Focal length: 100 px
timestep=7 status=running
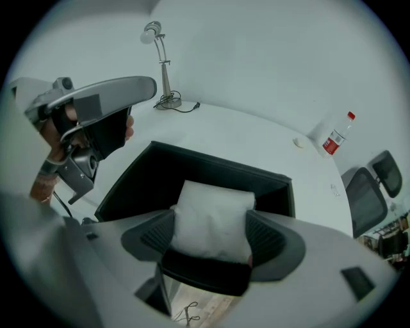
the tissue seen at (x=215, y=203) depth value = 94 millimeters.
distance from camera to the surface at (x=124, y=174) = 101 millimeters.
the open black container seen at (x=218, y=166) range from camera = 115 millimeters.
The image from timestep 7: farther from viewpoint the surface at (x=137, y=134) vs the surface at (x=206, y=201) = The surface at (x=137, y=134).
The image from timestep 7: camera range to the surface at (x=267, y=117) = 421 millimeters.
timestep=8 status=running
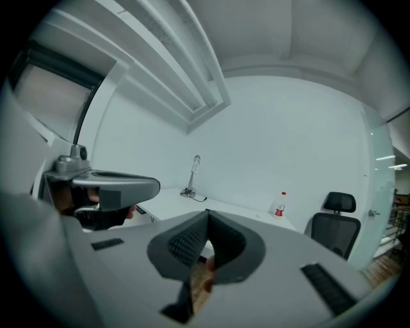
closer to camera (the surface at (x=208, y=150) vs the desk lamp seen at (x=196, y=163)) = The desk lamp seen at (x=196, y=163).
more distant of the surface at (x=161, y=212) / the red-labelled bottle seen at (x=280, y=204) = The red-labelled bottle seen at (x=280, y=204).
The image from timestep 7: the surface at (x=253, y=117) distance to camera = 422 millimeters.
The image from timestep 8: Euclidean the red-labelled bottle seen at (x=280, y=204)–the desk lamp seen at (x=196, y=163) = 758 millimeters.
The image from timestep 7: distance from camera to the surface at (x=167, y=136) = 306 millimeters.
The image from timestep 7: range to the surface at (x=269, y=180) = 103 millimeters.
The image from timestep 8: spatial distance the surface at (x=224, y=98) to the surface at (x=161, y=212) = 1226 millimeters.
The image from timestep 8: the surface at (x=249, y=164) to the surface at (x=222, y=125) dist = 537 millimeters.
